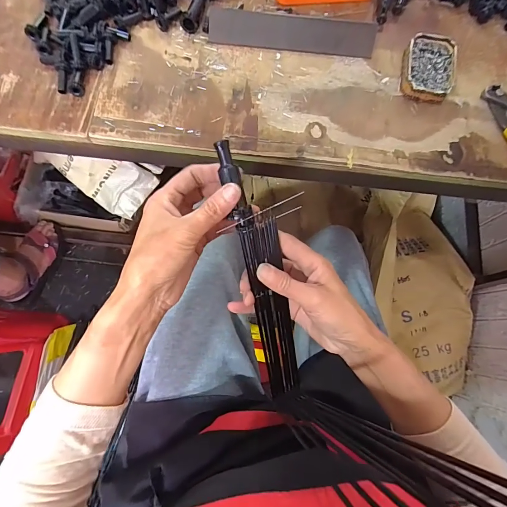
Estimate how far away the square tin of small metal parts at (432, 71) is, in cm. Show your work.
Endpoints: (428, 33), (428, 102)
Real size ≈ 8.8 cm
Size in the image = 102 − 33 = 69 px
Focal length ≈ 320 px
Distance = focal length × real size / size in the image = 320 × 8.8 / 69 = 40.8 cm
